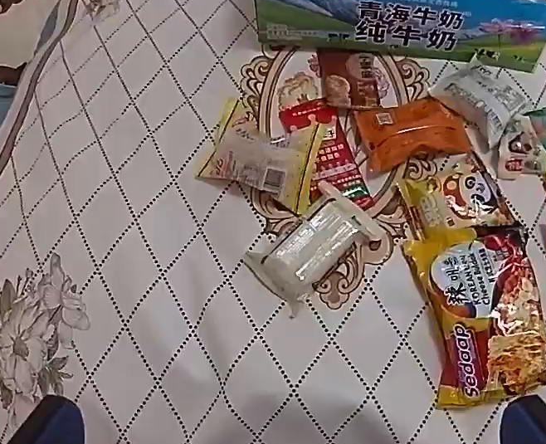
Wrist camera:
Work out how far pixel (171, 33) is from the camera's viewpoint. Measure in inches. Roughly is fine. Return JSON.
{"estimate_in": 22}
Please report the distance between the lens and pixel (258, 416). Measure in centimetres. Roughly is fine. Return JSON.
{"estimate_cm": 41}
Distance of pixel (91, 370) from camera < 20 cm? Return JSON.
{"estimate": false}
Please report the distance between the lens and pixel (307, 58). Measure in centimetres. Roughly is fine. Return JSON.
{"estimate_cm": 53}
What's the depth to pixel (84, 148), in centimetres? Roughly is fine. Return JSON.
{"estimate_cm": 52}
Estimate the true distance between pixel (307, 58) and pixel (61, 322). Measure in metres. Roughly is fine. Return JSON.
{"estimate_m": 0.37}
